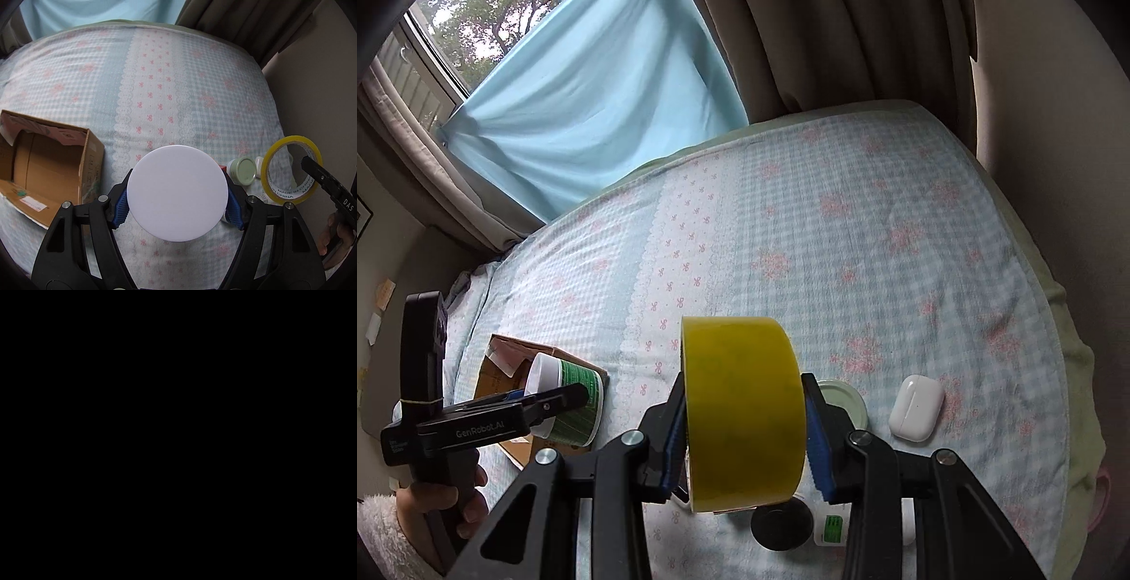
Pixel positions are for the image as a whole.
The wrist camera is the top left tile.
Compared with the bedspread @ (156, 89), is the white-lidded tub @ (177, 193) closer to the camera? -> Yes
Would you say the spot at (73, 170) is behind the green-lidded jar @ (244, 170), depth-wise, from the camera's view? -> No
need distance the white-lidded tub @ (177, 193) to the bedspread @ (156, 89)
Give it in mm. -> 297 mm
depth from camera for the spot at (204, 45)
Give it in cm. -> 45.5 cm
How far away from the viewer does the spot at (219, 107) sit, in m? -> 0.366 m
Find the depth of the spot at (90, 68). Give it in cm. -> 29.9 cm
